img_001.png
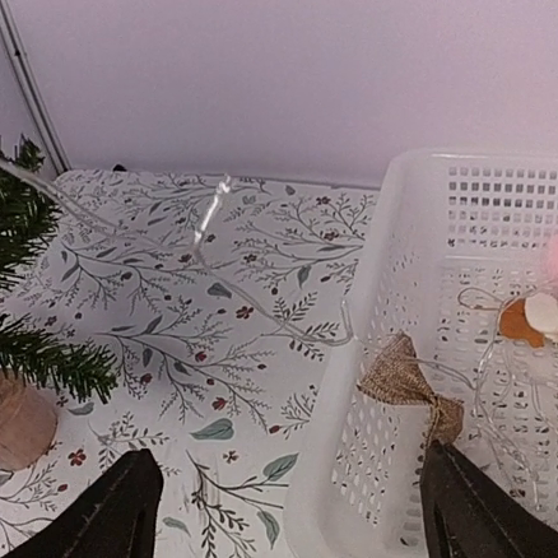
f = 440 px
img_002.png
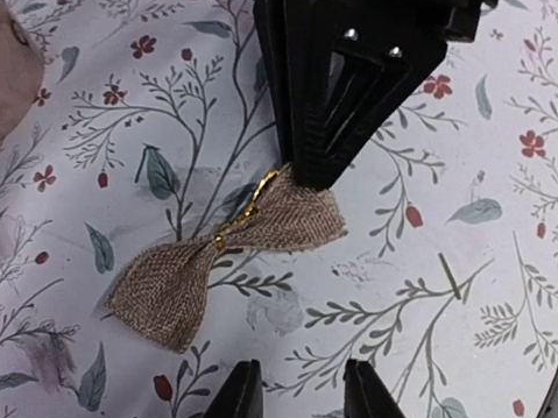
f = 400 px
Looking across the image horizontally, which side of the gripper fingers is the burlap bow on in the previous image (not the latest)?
Right.
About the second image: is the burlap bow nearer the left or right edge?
Left.
